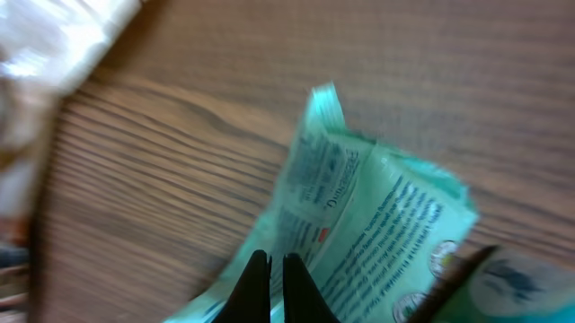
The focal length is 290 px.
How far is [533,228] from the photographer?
0.12 m

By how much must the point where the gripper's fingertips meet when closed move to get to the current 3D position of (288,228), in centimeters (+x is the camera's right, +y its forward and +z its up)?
(0.2, 3.5, 0.4)

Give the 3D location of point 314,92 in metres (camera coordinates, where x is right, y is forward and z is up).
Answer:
(0.014, 0.139, 0.032)

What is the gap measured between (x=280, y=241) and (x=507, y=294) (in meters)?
0.08

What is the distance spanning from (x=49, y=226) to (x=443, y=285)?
198 millimetres

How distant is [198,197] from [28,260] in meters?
0.10

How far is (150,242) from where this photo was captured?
0.15 meters

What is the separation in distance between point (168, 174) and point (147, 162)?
1.3 centimetres

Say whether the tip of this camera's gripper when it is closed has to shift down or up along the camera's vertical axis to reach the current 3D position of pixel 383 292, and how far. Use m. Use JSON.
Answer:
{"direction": "down", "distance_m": 0.020}

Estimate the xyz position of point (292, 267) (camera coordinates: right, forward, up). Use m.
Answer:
(0.002, 0.080, -0.030)

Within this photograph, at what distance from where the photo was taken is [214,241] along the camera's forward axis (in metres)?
0.14

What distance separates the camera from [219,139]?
145 millimetres

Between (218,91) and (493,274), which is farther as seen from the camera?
(218,91)

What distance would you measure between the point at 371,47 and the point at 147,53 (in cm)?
11.6

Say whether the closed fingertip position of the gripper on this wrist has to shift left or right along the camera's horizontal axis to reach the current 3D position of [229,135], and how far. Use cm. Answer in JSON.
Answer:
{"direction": "left", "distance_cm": 2.7}

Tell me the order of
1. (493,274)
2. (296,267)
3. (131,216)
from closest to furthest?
(296,267) < (493,274) < (131,216)

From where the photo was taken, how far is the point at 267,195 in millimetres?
138

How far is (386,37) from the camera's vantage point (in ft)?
0.45

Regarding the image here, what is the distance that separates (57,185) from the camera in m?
0.16

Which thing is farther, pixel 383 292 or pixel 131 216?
pixel 131 216

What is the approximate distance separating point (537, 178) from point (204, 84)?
0.16 m

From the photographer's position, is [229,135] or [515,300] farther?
[229,135]

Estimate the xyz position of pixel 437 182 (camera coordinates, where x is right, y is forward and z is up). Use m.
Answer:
(0.063, 0.120, -0.009)

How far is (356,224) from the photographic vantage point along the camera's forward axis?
0.12 meters

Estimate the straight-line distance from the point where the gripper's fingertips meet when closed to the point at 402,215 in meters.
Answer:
0.05

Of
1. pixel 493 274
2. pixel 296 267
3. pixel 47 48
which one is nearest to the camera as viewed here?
pixel 296 267

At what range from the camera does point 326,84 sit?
0.14 m
